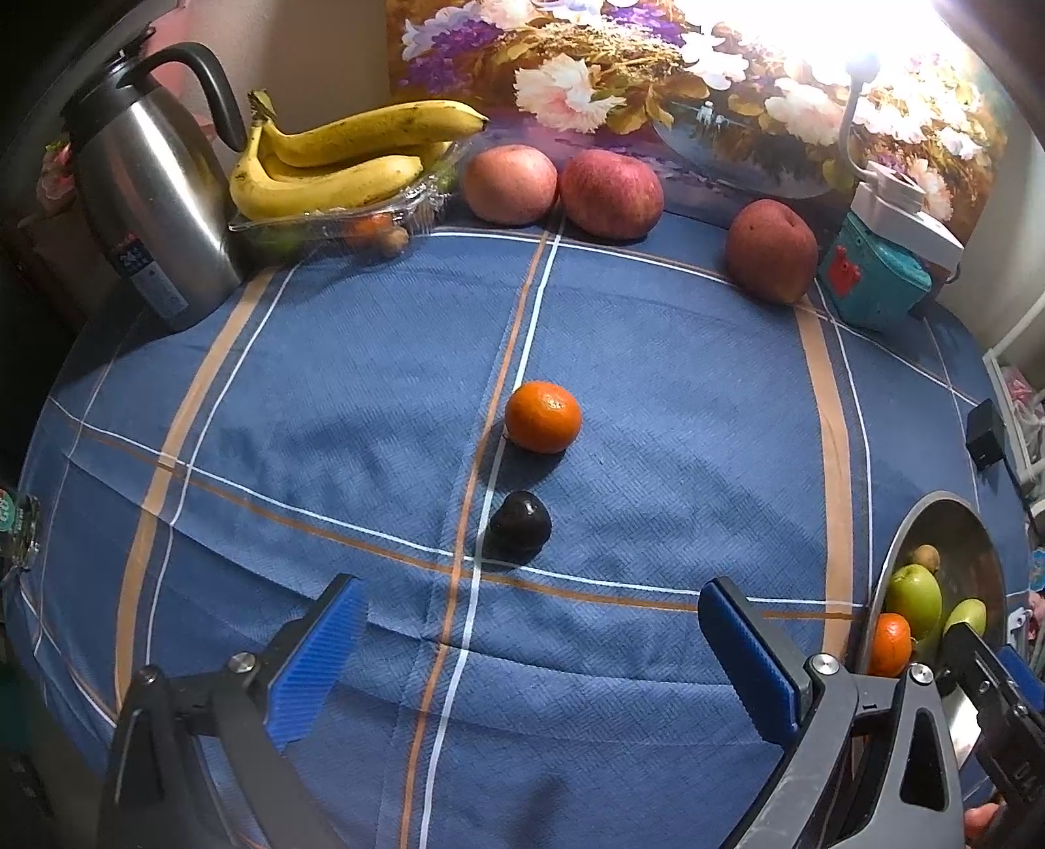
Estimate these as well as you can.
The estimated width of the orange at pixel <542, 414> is 3.6 cm.
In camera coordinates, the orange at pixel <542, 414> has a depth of 17.9 cm.
